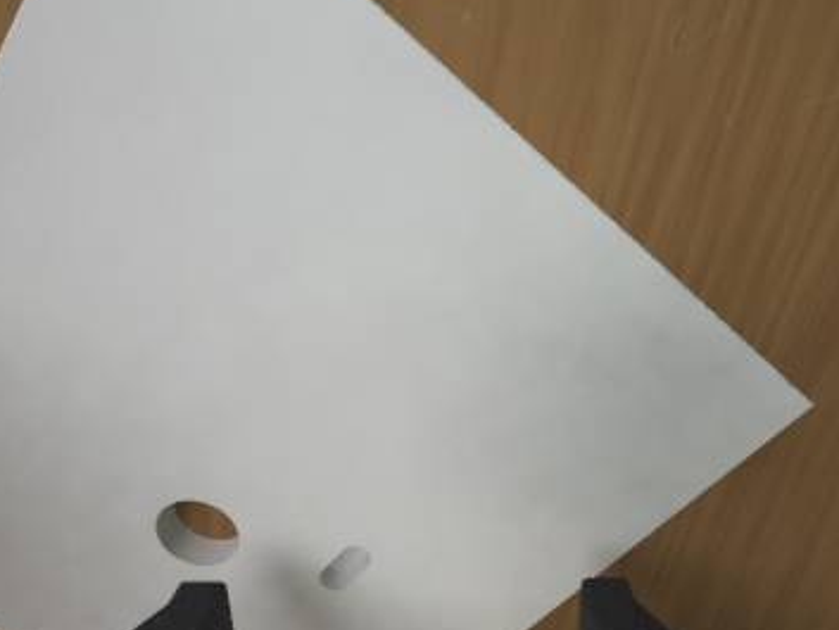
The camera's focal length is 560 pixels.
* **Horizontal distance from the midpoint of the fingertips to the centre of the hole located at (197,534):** 5.2 cm
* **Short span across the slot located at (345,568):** 0.8 cm
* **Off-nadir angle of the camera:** 22 deg
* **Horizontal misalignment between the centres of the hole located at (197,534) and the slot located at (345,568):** 3.5 cm
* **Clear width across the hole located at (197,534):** 2.0 cm
